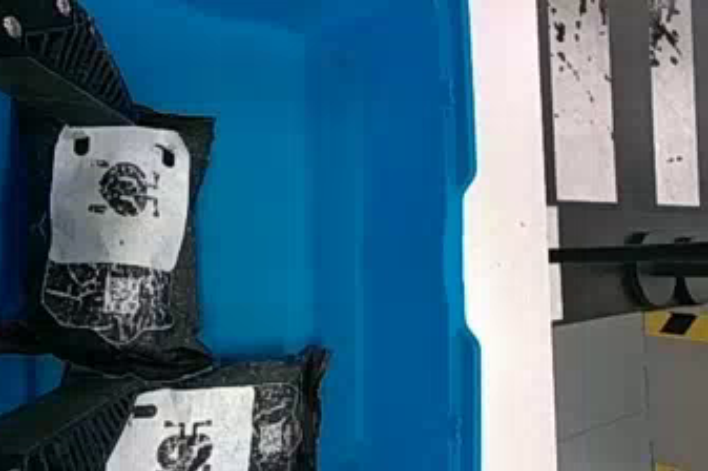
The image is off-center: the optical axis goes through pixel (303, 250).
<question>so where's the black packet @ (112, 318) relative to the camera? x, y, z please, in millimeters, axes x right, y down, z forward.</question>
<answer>(-74, 26, 176)</answer>
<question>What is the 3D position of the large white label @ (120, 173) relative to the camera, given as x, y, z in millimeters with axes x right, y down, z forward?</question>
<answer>(-75, -32, 187)</answer>
